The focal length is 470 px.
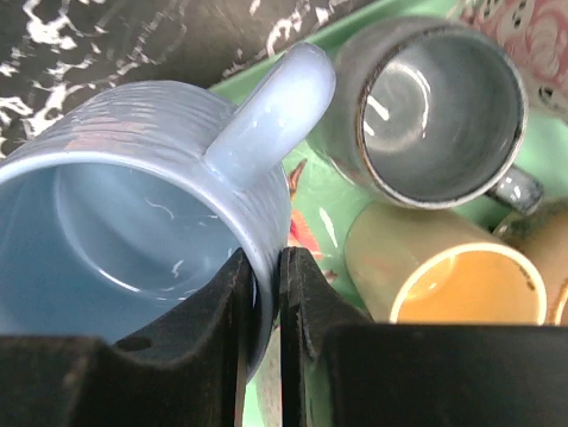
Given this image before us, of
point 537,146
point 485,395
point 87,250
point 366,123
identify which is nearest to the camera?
point 485,395

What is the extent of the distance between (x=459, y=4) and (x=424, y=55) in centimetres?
4.8

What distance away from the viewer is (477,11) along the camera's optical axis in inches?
10.55

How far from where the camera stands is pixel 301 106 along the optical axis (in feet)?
0.368

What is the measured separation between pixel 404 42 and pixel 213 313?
0.494 feet

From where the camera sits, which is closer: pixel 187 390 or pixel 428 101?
pixel 187 390

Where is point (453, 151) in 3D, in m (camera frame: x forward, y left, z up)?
(0.259, -0.095, 0.035)

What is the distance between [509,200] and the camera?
23.3 cm

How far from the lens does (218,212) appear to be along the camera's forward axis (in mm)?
114

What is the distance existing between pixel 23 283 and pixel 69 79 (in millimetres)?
156

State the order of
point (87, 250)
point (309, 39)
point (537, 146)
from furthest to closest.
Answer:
point (537, 146) > point (309, 39) > point (87, 250)

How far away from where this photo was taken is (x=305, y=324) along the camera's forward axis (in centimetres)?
8.3

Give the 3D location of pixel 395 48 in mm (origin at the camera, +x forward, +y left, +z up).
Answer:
(191, -46, 69)

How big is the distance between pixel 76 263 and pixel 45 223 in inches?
0.82

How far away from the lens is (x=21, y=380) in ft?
0.104

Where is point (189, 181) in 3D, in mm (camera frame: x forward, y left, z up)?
(112, 23, 8)

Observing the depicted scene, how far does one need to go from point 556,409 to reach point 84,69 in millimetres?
286

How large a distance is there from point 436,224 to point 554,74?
0.088m

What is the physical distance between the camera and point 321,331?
0.079 metres

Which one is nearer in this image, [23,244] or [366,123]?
[23,244]

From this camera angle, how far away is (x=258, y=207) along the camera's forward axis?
0.412 ft

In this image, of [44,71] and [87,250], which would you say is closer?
[87,250]

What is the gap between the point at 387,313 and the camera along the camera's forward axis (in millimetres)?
224
